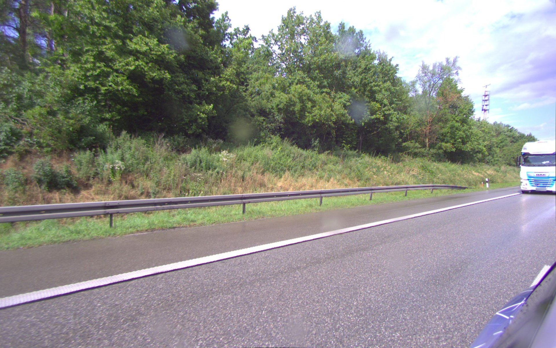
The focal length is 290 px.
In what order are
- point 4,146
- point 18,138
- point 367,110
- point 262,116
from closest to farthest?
point 4,146 < point 18,138 < point 262,116 < point 367,110

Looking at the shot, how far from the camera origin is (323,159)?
67.3 feet

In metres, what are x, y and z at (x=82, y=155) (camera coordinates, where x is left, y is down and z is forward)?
(6.83, -0.52, 10.22)

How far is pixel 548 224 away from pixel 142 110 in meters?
15.9

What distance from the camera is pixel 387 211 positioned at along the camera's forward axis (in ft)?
36.1

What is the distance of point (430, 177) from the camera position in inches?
1057

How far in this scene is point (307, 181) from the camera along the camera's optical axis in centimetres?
1697

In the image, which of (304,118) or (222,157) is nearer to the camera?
(222,157)

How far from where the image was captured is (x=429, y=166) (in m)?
28.7

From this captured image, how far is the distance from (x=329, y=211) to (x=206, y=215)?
4.71 m

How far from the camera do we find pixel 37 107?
9.79 metres

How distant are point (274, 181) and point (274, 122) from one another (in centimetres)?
575

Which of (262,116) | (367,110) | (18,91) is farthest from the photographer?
(367,110)

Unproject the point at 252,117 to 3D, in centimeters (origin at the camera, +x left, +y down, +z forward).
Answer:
(139, -320, 1799)

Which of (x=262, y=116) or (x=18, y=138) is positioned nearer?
(x=18, y=138)

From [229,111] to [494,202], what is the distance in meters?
15.5

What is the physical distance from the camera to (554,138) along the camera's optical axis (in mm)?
21222

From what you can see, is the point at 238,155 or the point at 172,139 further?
the point at 238,155

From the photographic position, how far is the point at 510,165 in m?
58.9

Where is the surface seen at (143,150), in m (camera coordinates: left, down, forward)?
(5.53, -0.84, 12.15)

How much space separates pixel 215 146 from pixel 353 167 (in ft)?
34.0

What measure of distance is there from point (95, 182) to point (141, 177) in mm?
1636

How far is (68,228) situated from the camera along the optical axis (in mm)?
6907
